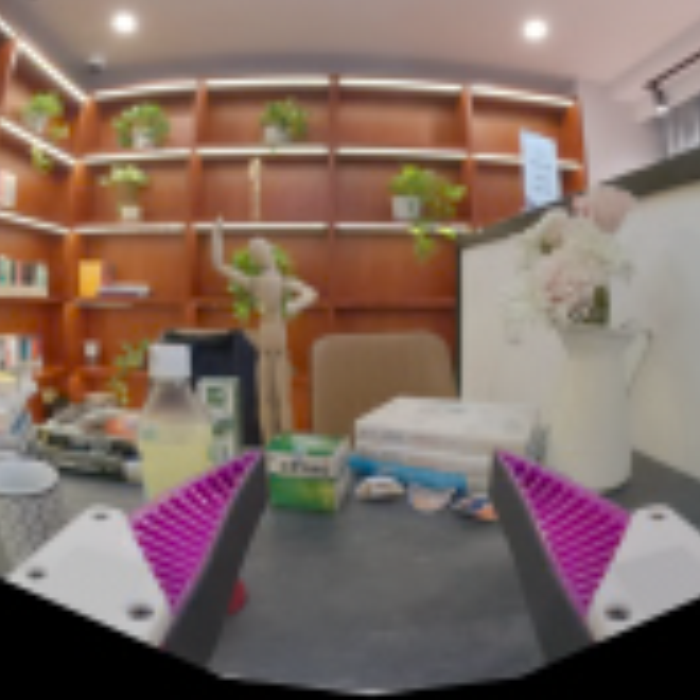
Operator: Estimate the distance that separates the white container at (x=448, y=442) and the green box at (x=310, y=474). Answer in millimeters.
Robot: 177 millimeters.
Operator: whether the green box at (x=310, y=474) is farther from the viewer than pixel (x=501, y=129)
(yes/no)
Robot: No.
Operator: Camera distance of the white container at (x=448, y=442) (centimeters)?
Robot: 57.1 centimeters.
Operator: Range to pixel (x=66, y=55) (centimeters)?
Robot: 195.5 centimeters.
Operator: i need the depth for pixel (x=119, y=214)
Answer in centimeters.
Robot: 258.3 centimeters.
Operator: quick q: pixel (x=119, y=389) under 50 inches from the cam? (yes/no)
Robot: No.
